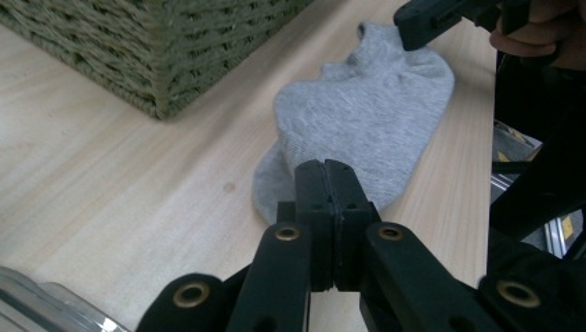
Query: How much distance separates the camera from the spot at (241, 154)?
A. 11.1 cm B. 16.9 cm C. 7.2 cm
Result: B
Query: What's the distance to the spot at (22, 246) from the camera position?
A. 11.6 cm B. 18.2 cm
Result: A
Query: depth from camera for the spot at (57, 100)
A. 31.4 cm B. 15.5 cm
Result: B
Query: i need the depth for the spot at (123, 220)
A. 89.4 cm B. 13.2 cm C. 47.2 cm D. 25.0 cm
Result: B
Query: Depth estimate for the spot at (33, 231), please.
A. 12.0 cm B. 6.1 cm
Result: A
